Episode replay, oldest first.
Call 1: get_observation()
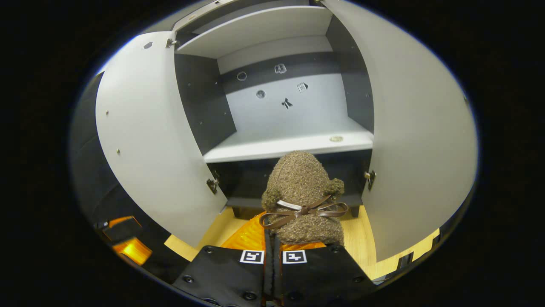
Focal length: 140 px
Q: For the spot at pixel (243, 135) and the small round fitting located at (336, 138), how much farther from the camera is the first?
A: 8.5 inches
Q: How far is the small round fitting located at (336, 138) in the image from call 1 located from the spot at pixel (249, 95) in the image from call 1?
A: 16.1 inches
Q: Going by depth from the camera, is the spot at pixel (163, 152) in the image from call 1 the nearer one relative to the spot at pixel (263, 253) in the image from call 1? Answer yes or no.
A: no
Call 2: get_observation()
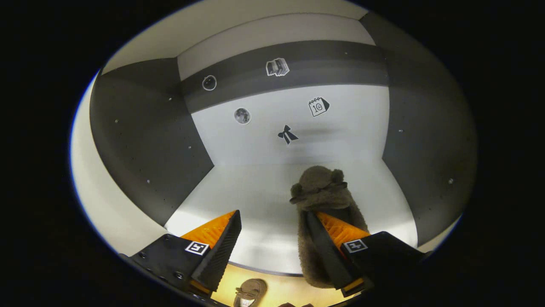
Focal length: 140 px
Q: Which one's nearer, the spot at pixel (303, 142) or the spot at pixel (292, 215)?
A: the spot at pixel (292, 215)
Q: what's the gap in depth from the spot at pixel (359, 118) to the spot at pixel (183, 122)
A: 2.4 inches
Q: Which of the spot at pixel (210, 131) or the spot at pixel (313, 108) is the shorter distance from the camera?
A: the spot at pixel (313, 108)
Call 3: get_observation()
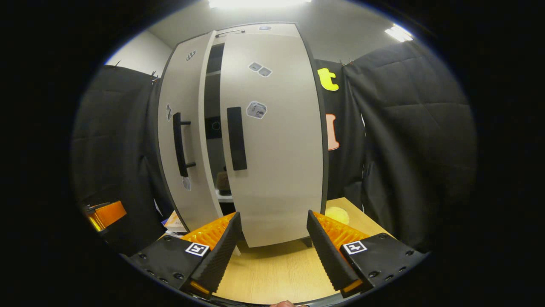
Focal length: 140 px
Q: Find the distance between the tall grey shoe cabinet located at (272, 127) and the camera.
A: 11.7 inches
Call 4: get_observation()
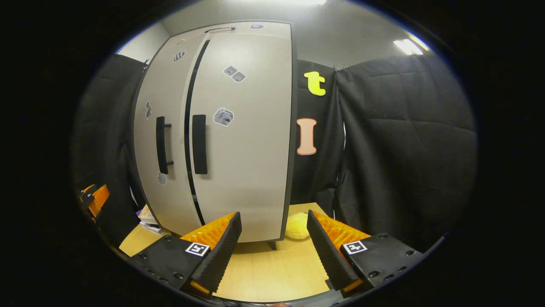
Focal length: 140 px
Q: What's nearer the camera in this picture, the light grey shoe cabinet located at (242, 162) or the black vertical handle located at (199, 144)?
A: the black vertical handle
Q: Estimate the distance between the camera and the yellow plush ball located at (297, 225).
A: 22.1 inches
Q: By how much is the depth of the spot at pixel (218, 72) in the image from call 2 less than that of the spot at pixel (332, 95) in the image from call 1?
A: 8.0 inches
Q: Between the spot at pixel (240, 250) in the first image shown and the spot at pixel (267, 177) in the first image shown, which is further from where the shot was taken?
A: the spot at pixel (267, 177) in the first image shown
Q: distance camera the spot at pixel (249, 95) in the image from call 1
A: 20.1 inches
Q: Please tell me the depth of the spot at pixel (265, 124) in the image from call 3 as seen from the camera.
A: 11.5 inches
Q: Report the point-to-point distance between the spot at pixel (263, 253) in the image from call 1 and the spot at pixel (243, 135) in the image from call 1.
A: 19.2 inches
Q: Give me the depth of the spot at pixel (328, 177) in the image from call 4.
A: 41.4 inches
